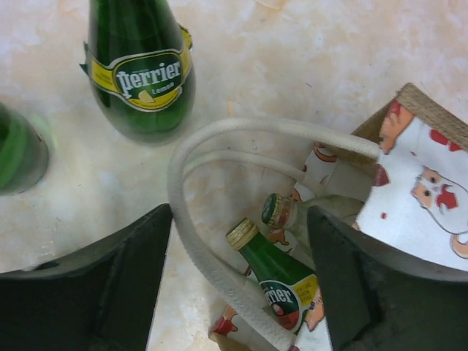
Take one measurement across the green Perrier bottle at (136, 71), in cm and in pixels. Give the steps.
Physical size ≈ 5.8 cm
Endpoints: (87, 71), (194, 71)
Size in pixels = 194 - 87 = 107 px
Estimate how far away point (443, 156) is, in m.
0.179
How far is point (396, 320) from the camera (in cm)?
6.5
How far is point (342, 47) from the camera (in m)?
0.314
